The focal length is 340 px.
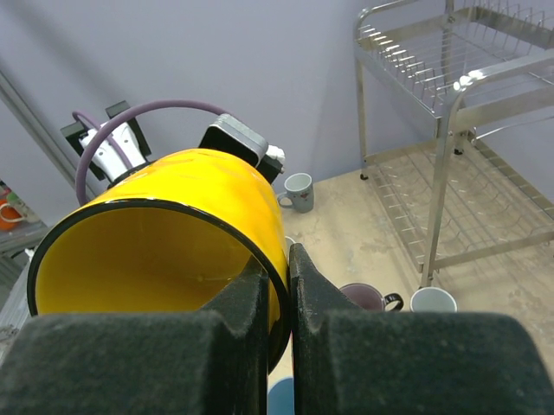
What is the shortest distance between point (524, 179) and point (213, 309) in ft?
2.730

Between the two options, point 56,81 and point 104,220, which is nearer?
point 104,220

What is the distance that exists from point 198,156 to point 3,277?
1.688m

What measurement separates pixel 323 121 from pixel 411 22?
30.2 cm

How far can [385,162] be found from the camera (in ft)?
3.151

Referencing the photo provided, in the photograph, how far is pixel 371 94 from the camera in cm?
87.4

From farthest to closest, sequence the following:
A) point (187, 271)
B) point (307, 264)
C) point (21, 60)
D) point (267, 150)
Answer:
point (21, 60) > point (267, 150) > point (187, 271) > point (307, 264)

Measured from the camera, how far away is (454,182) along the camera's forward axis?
84.0 centimetres

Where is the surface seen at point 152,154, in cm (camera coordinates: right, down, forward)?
(-33.7, -15.0, 87.8)

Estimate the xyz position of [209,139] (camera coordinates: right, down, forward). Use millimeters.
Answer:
(-52, -52, 244)

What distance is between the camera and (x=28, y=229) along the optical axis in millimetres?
1246

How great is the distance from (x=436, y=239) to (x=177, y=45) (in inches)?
25.62

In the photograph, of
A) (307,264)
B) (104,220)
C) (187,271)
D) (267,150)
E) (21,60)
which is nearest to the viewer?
(307,264)

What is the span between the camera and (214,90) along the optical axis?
801 mm

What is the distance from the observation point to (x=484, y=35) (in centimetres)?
72.8

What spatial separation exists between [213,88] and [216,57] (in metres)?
0.071

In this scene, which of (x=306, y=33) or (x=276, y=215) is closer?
(x=276, y=215)

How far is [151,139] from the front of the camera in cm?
85.2

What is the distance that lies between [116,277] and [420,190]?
32.38 inches

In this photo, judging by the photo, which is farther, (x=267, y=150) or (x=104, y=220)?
(x=267, y=150)

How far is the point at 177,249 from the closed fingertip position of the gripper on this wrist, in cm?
5.5

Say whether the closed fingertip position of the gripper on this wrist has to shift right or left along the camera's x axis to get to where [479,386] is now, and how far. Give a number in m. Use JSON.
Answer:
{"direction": "right", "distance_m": 0.019}

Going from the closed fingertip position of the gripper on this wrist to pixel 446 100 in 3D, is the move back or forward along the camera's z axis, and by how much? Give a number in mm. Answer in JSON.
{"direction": "forward", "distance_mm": 242}

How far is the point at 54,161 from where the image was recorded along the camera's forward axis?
846 mm

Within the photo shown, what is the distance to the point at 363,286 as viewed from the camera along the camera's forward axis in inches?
23.23

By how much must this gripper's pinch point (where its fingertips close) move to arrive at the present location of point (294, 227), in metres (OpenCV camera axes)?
(0.031, 0.024, 0.709)

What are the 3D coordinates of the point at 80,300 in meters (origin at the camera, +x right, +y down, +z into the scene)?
(-0.077, 0.034, 0.128)
